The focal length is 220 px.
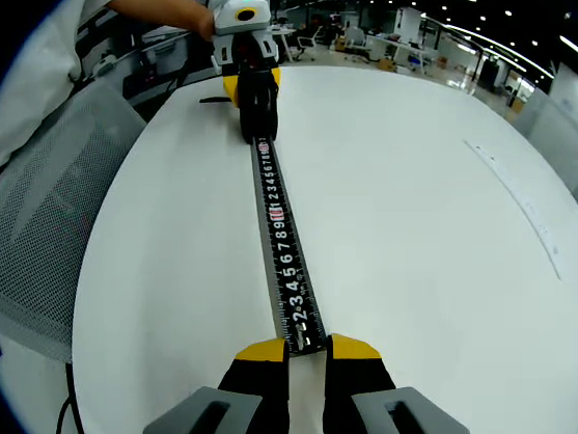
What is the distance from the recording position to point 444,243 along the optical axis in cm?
15.0

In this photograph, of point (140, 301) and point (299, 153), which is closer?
point (140, 301)

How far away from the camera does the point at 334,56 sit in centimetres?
355.9

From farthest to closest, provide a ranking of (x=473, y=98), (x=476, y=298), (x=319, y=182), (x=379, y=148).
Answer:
1. (x=473, y=98)
2. (x=379, y=148)
3. (x=319, y=182)
4. (x=476, y=298)

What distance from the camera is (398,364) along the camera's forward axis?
101 mm

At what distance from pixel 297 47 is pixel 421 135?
5.203 m

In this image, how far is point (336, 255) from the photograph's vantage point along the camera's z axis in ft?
0.497

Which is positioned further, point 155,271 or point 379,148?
point 379,148

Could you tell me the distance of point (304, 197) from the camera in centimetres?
19.0

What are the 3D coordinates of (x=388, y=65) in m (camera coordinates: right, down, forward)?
(1.844, -2.994, 3.222)

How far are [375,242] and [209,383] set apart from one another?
0.502 feet

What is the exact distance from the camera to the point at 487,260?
5.34 inches

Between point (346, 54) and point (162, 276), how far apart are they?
5287 millimetres

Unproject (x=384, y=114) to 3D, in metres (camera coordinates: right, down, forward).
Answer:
(0.154, -0.172, 0.312)

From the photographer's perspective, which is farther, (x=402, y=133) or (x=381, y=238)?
(x=402, y=133)

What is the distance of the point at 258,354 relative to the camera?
7.9 cm

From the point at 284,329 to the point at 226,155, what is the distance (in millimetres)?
202

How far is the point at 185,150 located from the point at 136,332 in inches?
9.02

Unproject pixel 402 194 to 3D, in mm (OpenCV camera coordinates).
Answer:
(105, -22, 185)

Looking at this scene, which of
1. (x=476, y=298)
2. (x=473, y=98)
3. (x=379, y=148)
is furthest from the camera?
(x=473, y=98)

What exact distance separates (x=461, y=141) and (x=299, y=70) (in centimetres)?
47.7

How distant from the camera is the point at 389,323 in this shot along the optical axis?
0.119 m

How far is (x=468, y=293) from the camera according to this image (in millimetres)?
122
